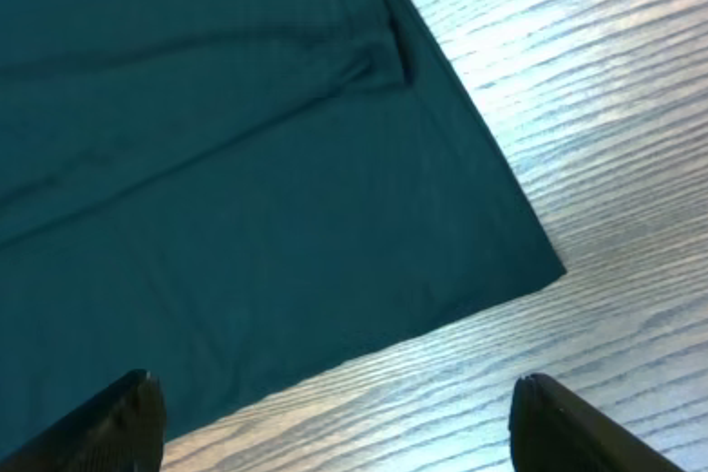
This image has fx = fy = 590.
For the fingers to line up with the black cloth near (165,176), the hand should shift 10 centimetres to the left.
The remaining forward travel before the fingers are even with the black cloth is 25 centimetres.
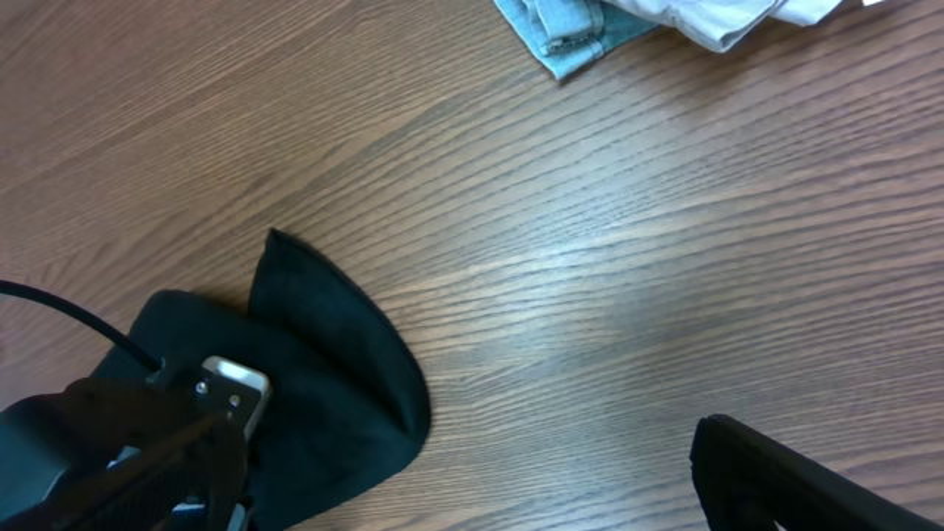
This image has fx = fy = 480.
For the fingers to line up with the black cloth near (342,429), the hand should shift 9 centimetres to the left.
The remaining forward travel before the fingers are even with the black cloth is 19 centimetres.
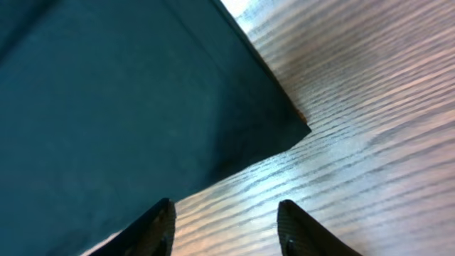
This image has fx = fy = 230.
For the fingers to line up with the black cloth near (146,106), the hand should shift 5 centimetres to the left.
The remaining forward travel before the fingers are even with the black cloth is 6 centimetres.
